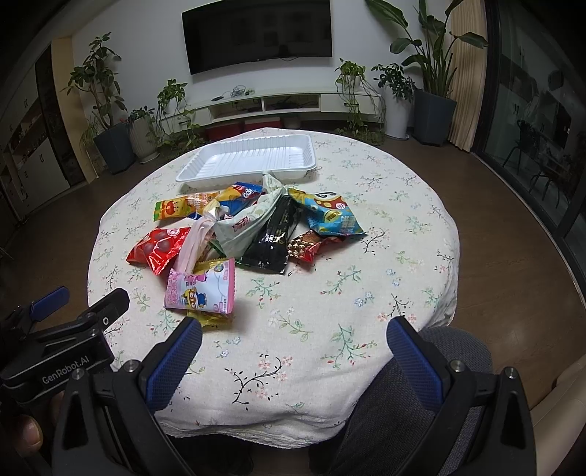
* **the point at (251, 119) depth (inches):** 72
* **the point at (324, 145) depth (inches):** 19
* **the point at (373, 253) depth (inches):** 10
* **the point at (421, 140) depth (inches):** 71
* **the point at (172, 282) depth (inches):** 9
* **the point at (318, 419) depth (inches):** 6
